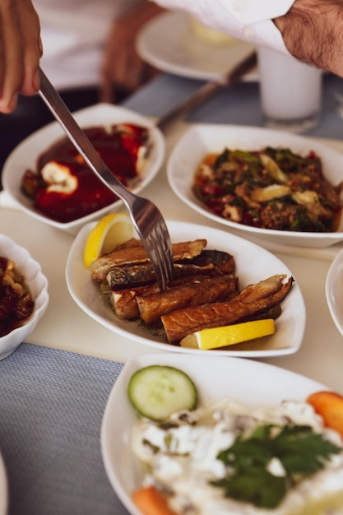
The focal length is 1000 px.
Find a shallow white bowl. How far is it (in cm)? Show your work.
Position in the image: (247, 276)
Opposite edges: (66, 279), (304, 305)
Apparent span = sqrt((304 - 66)^2 + (305 - 279)^2) = 239 px
True span ≈ 16.7 cm
Distance from the camera = focal length * true span / apparent span = 1000 * 16.7 / 239 = 69.9 cm
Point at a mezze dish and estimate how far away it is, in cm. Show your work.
Position in the image: (173, 298)
Opposite edges: (67, 283), (303, 299)
Apparent span = sqrt((303 - 67)^2 + (299 - 283)^2) = 237 px
True span ≈ 16.3 cm
Distance from the camera = focal length * true span / apparent span = 1000 * 16.3 / 237 = 68.8 cm
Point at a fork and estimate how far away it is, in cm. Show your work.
Position in the image: (132, 201)
Opposite edges: (39, 68), (171, 277)
Apparent span = sqrt((171 - 39)^2 + (277 - 68)^2) = 247 px
True span ≈ 17.3 cm
Distance from the camera = focal length * true span / apparent span = 1000 * 17.3 / 247 = 70.0 cm
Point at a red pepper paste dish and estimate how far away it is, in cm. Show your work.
Position in the image: (76, 176)
Opposite edges: (33, 202), (148, 135)
Apparent span = sqrt((148 - 33)^2 + (202 - 135)^2) = 133 px
True span ≈ 11.3 cm
Distance from the camera = focal length * true span / apparent span = 1000 * 11.3 / 133 = 85.0 cm
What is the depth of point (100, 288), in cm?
71.0
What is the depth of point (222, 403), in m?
0.592
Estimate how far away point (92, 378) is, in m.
0.658
